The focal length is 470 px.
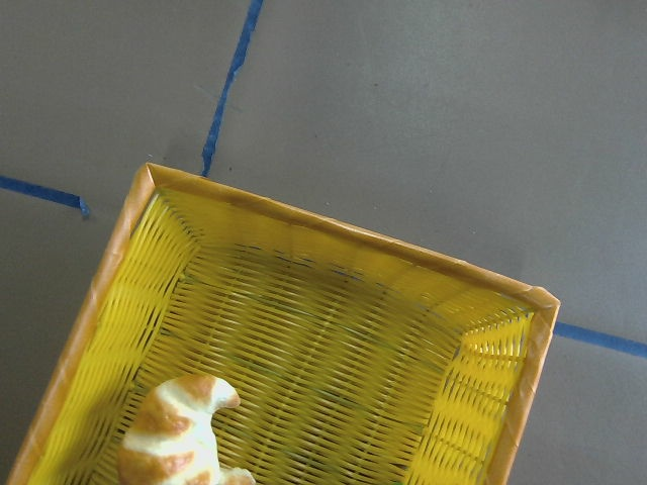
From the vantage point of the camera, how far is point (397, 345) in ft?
1.145

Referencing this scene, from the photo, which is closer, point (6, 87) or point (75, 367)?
point (75, 367)

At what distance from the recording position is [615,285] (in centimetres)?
36.2

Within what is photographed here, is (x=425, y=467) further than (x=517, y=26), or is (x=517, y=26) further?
(x=517, y=26)

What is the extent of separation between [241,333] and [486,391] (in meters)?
0.178

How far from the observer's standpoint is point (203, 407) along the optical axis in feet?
1.025

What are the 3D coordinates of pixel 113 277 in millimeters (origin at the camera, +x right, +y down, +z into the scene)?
(-135, 23, 299)

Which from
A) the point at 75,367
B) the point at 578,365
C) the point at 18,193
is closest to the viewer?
the point at 75,367

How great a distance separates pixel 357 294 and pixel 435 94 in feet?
0.580

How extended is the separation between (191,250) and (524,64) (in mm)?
308

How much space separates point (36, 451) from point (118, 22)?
0.333m

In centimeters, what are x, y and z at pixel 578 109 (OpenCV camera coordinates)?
(20.7, -10.7, 38.0)

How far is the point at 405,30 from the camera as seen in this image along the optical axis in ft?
1.284

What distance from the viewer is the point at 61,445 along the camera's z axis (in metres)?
0.298

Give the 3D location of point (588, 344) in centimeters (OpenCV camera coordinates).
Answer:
(20.1, 7.9, 35.6)

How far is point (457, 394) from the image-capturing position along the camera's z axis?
1.088 ft

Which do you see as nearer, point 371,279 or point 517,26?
point 371,279

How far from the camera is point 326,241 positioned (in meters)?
0.314

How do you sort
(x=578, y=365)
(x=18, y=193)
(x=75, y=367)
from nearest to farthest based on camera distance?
(x=75, y=367)
(x=578, y=365)
(x=18, y=193)

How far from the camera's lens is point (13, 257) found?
370 millimetres

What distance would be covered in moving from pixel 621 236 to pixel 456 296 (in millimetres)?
154

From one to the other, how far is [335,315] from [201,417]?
0.116m

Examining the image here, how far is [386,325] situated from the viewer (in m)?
0.351
